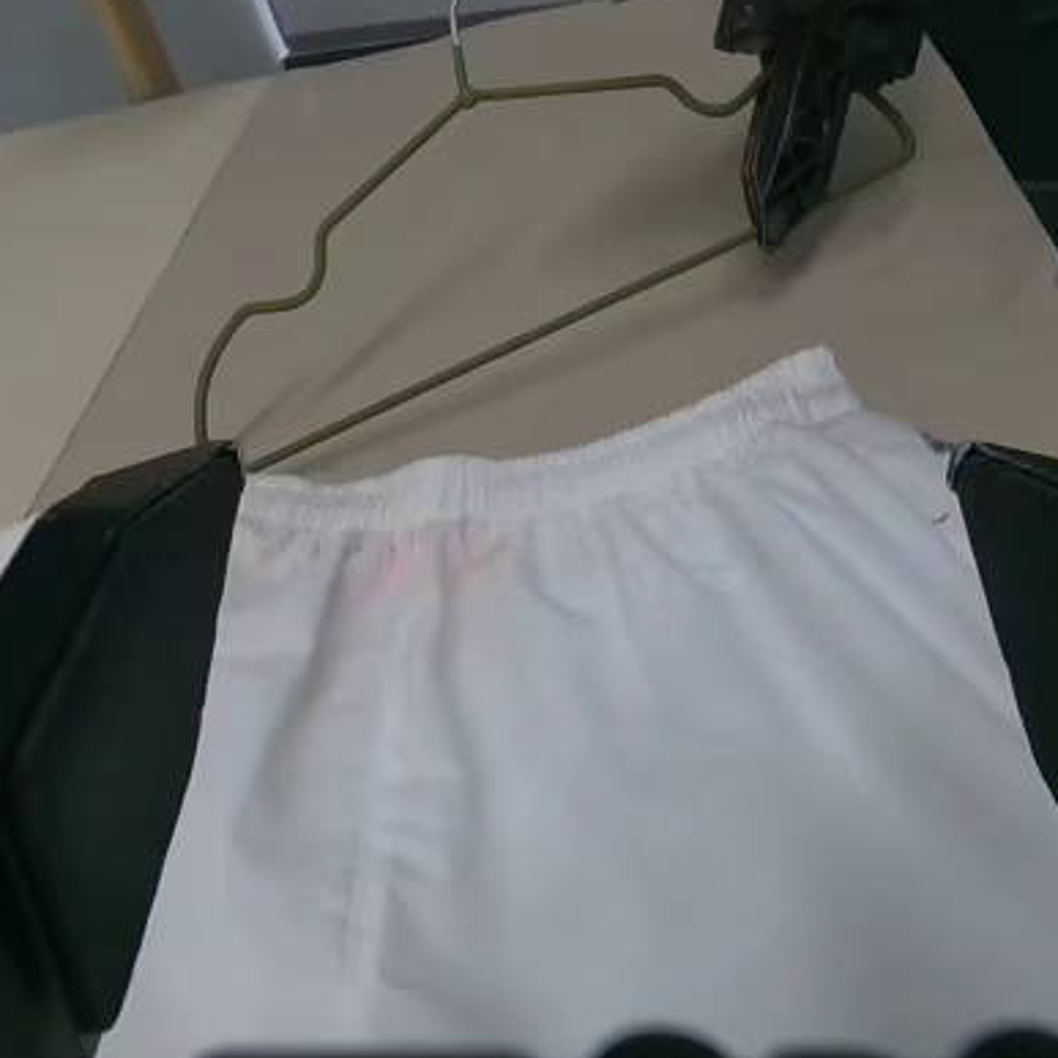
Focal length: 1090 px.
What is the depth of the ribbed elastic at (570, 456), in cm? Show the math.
Physical size ≈ 17.5 cm
Edges: (274, 524), (847, 393)
Size in pixels = √((847 - 274)² + (524 - 393)²) = 588 px
Distance from the camera = focal length · physical size / size in pixels = 1090 · 17.5 / 588 = 32.4 cm
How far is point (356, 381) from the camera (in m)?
0.414
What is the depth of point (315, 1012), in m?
0.217
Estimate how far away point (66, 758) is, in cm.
6.5
